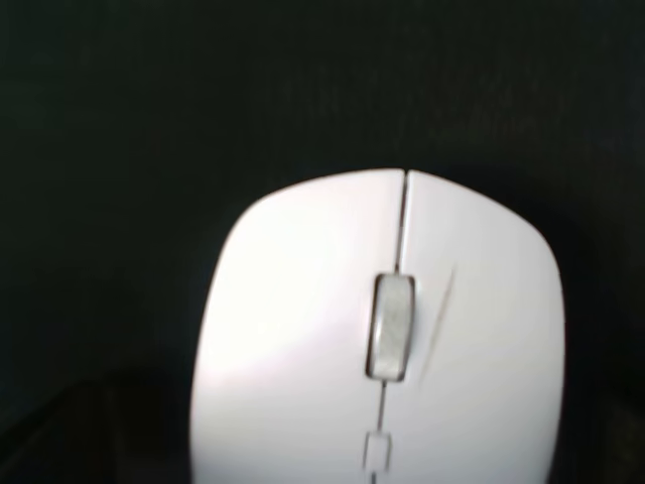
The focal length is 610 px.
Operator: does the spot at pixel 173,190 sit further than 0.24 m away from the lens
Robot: no
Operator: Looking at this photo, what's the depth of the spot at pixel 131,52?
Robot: 0.104 m
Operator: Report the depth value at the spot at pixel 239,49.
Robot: 0.104 m
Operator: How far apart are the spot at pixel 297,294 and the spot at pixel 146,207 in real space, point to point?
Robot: 0.037 m
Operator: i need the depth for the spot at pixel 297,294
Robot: 0.091 m
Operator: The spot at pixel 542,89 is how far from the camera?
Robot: 0.106 m
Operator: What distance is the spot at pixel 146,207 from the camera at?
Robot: 0.111 m
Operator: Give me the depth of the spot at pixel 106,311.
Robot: 0.117 m
